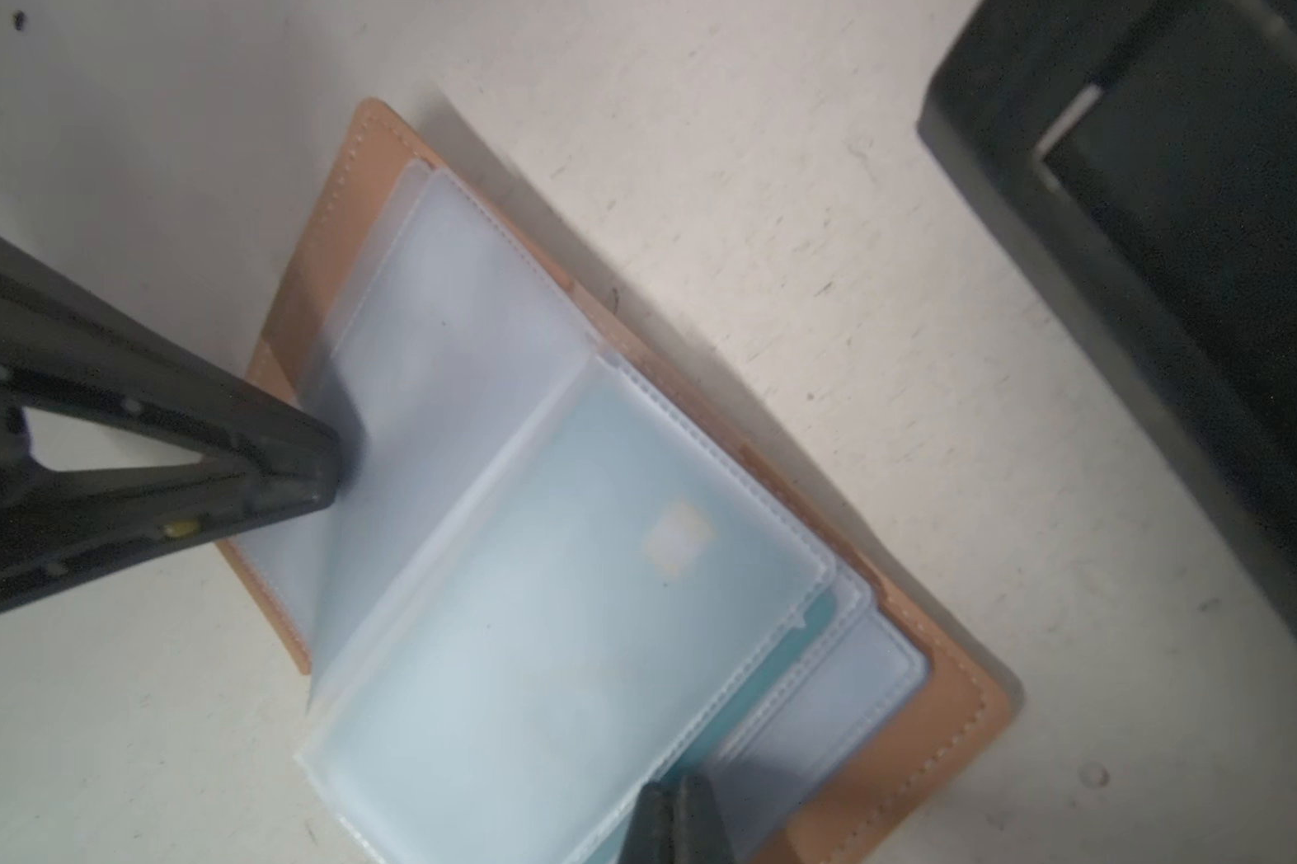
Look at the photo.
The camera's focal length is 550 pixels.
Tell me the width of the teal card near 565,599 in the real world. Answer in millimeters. 52 mm
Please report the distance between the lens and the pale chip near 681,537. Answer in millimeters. 93 mm
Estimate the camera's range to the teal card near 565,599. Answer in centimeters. 9.9 cm
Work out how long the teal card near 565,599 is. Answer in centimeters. 9.9 cm
